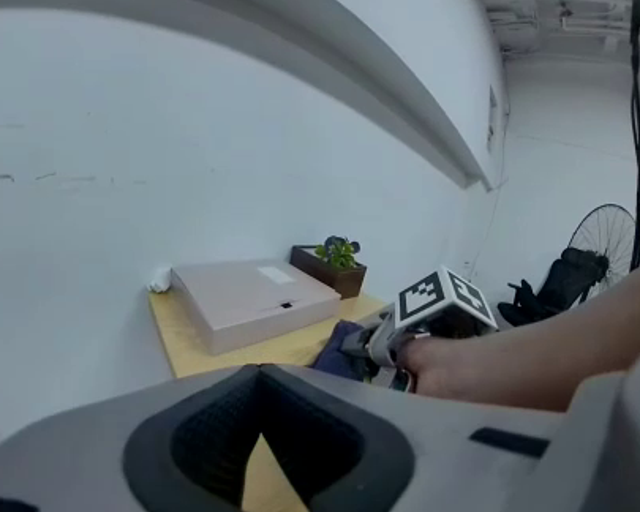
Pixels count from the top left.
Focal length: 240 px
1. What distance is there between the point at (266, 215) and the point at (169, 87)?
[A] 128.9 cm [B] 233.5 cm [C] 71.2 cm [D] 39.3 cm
D
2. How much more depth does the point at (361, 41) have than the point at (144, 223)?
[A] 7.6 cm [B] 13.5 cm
B
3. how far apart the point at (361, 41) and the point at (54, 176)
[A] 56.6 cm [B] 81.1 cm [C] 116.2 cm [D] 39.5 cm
B
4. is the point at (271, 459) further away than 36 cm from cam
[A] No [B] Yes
A
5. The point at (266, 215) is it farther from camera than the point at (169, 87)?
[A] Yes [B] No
A
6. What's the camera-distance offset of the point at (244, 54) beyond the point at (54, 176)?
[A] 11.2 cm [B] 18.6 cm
B
